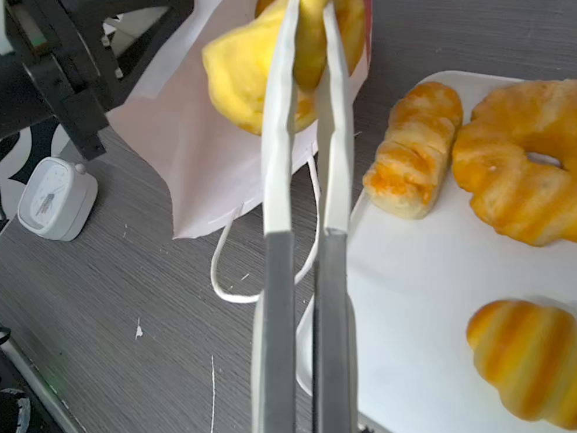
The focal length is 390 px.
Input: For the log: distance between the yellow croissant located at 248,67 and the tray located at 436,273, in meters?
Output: 0.240 meters
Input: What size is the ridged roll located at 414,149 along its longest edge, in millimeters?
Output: 113 millimeters
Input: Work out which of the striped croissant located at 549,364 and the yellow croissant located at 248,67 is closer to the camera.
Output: the yellow croissant
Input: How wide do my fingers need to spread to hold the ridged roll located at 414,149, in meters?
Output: 0.057 meters
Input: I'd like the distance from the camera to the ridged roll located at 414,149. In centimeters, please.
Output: 32.1 centimeters
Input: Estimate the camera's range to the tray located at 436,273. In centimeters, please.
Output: 31.9 centimeters
